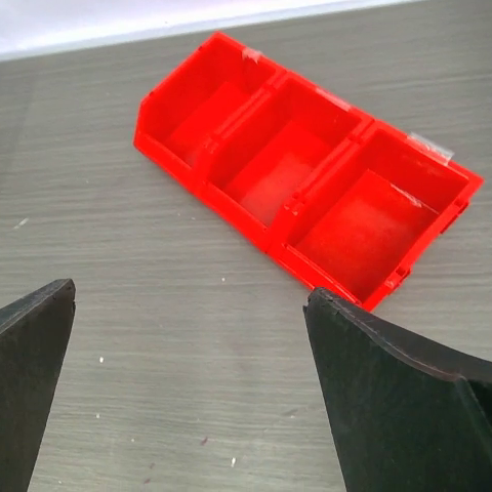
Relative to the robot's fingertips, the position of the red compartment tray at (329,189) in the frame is higher.
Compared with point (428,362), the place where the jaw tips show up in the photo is higher.
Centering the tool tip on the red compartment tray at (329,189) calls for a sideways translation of 15cm to the right.
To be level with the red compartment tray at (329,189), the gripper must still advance 24cm.
